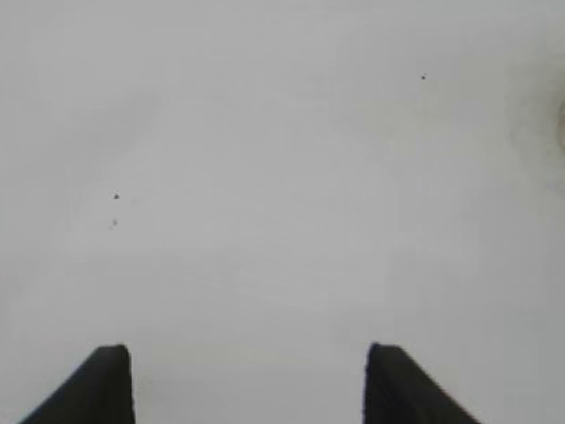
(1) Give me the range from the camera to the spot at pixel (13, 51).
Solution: The spot at pixel (13, 51) sits about 531 mm away.
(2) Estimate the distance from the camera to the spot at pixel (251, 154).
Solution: Somewhere near 467 mm.
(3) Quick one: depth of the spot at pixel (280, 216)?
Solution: 436 mm, roughly.
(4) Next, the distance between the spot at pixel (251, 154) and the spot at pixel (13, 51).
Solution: Close to 210 mm.
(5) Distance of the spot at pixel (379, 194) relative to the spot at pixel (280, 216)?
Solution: They're about 63 mm apart.
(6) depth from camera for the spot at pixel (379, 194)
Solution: Close to 445 mm.
